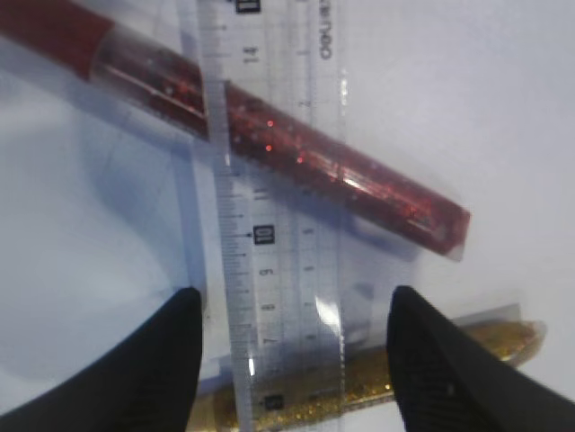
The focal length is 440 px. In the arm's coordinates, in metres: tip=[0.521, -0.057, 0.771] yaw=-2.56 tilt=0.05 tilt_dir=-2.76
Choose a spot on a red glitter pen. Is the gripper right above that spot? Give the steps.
Red glitter pen: pixel (296, 157)
Going straight down, the gripper lands at: (296, 317)
Offset right in the picture ≈ -0.001 m
Offset up in the picture ≈ 0.046 m
Picture right, in the arm's axes = (cos(yaw), sin(yaw)) = (cos(-2.56), sin(-2.56)) = (-0.836, -0.549)
Picture up, in the arm's axes = (-sin(yaw), cos(yaw)) = (0.549, -0.836)
Move = offset right × picture right + offset up × picture up = -0.001 × (-0.836, -0.549) + 0.046 × (0.549, -0.836) = (0.026, -0.038) m
New position = tip + move = (0.521, -0.057) + (0.026, -0.038) = (0.547, -0.095) m
Distance to move = √(0.026² + (-0.038)²) = 0.046 m
Lined up (within 0.02 m)? 0.046 ≥ 0.02, so no
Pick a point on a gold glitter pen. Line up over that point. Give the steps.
Gold glitter pen: pixel (359, 382)
Going straight down, the gripper lands at: (296, 317)
Offset right in the picture ≈ 0.018 m
Offset up in the picture ≈ -0.019 m
Picture right, in the arm's axes = (cos(yaw), sin(yaw)) = (cos(-2.56), sin(-2.56)) = (-0.836, -0.549)
Picture up, in the arm's axes = (-sin(yaw), cos(yaw)) = (0.549, -0.836)
Move = offset right × picture right + offset up × picture up = 0.018 × (-0.836, -0.549) + (-0.019) × (0.549, -0.836) = (-0.025, 0.006) m
New position = tip + move = (0.521, -0.057) + (-0.025, 0.006) = (0.496, -0.051) m
Distance to move = √((-0.025)² + 0.006²) = 0.026 m
Already lined up (within 0.02 m)? 0.026 ≥ 0.02, so no
